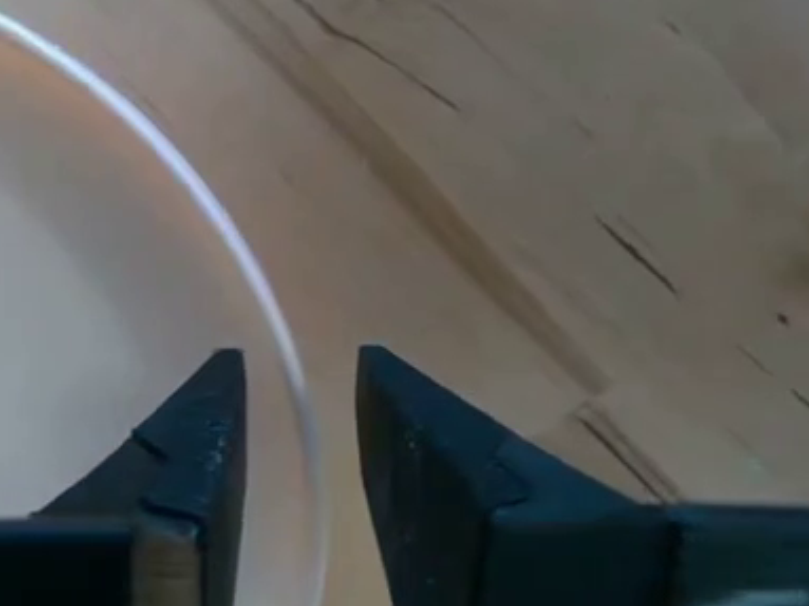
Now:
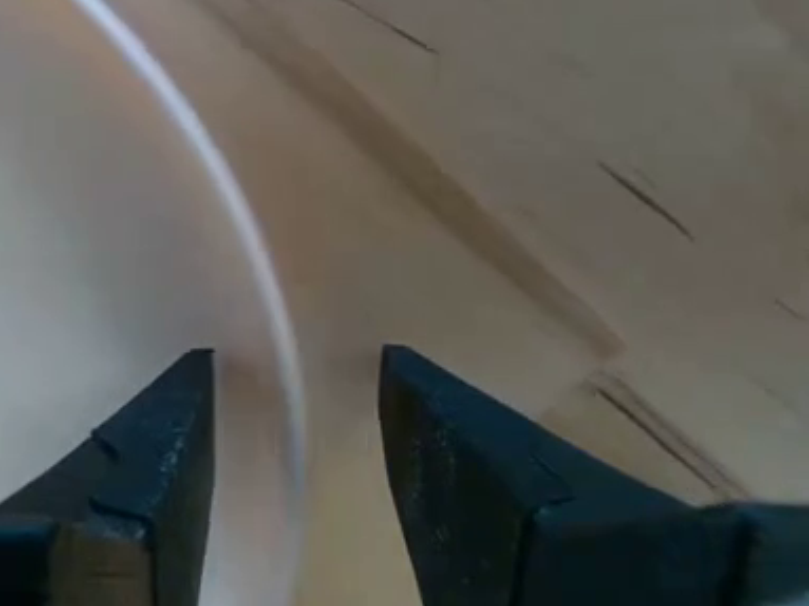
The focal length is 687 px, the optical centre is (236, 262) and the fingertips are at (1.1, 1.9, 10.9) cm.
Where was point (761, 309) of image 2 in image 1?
[733, 360]
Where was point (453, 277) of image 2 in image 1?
[459, 308]
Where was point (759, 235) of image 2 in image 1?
[734, 293]
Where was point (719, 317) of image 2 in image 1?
[696, 365]
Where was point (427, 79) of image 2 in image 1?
[452, 133]
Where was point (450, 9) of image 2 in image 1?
[478, 74]
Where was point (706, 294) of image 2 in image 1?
[685, 343]
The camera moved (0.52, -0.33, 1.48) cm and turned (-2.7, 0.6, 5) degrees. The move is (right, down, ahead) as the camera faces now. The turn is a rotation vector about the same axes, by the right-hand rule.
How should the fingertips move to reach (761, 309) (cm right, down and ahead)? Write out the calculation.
Match in image 1: (733, 360)
Lens distortion: small
With the camera's turn undone = (733, 360) rotated by (2.7, -0.6, -5) degrees = (725, 284)
Parallax in x = 725 - 761 = -36 px
Pixels from centre = 725 - 236 = 489 px
Depth = (focal length * move right - pixels from centre * move ahead) / parallax = (687 * 0.52 - 489 * 1.48) / (-36) = (357.24 - 723.72) / (-36) = -366.48 / (-36) = 10.2 cm
Right of the camera = (x - centre x) * depth / focal length = (761 - 236) * 10.2 / 687 = 7.8 cm
Down from the camera = (y - centre y) * depth / focal length = (309 - 262) * 10.2 / 687 = 0.7 cm
Offset = (right, down, depth) - fingertips = (7.8, 0.7, 10.2) - (1.1, 1.9, 10.9) = (6.7, -1.2, -0.7) cm
If I closed now, would that point be between the fingertips? no
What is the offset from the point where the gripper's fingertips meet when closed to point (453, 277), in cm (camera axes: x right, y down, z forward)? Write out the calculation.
Match in image 1: (459, 308)
Lens distortion: small
With the camera's turn undone = (459, 308) rotated by (2.7, -0.6, -5) degrees = (453, 256)
Parallax in y = 256 - 277 = -21 px
Pixels from centre = 256 - 262 = -6 px
Depth = (focal length * move down - pixels from centre * move ahead) / parallax = (687 * (-0.33) - (-6) * 1.48) / (-21) = (-226.71 - (-8.88)) / (-21) = -217.83 / (-21) = 10.4 cm
Right of the camera = (x - centre x) * depth / focal length = (453 - 236) * 10.4 / 687 = 3.3 cm
Down from the camera = (y - centre y) * depth / focal length = (277 - 262) * 10.4 / 687 = 0.2 cm
Offset = (right, down, depth) - fingertips = (3.3, 0.2, 10.4) - (1.1, 1.9, 10.9) = (2.2, -1.7, -0.5) cm
If I closed now, would that point be between the fingertips? maybe
